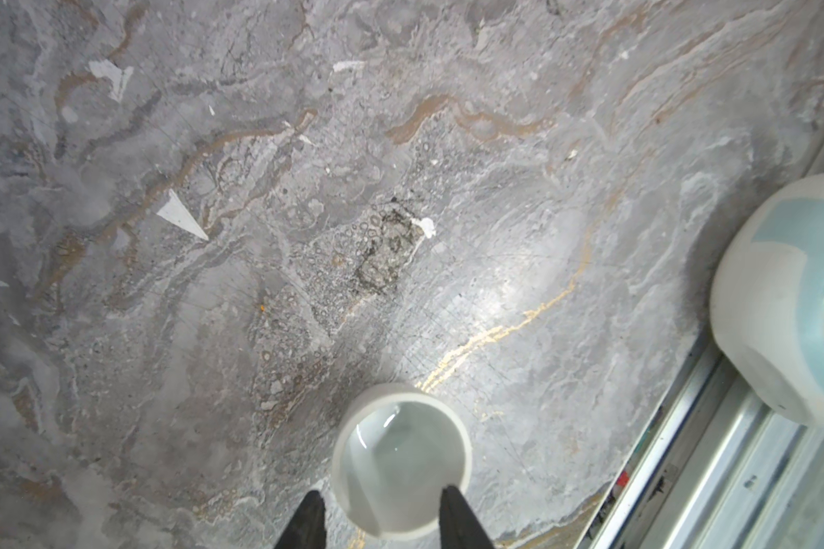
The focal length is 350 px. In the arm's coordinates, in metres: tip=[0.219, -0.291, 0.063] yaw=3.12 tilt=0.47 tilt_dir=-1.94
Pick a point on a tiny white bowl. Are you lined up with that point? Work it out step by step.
Tiny white bowl: pixel (400, 468)
Spot straight below the gripper: (356, 438)
Error right in the image ≈ 0.016 m
Error up in the image ≈ -0.009 m
Image right, in the arm's axes = (cos(yaw), sin(yaw)) = (cos(3.12), sin(3.12)) = (-1.000, 0.022)
Image up, in the arm's axes = (-sin(yaw), cos(yaw)) = (-0.022, -1.000)
Move = error right × image right + error up × image up = 0.016 × (-1.000, 0.022) + (-0.009) × (-0.022, -1.000) = (-0.016, 0.009) m
Target = tip + move = (0.219, -0.291) + (-0.016, 0.009) = (0.203, -0.282) m
Length of the move = √((-0.016)² + 0.009²) = 0.018 m
Lined up (within 0.02 m)? 0.018 < 0.02, so yes
